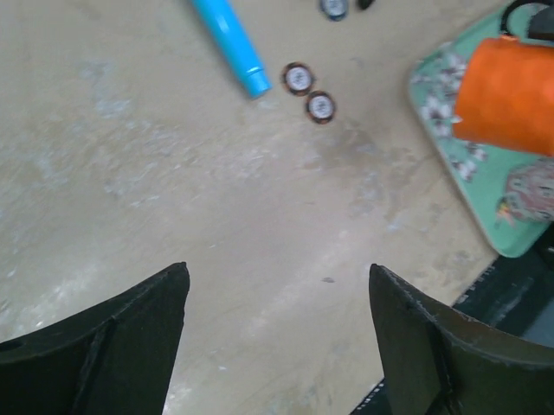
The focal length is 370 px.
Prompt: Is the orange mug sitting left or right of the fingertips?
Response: Pretty sure it's right.

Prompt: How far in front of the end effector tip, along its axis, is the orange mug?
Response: 7.1 in ahead.

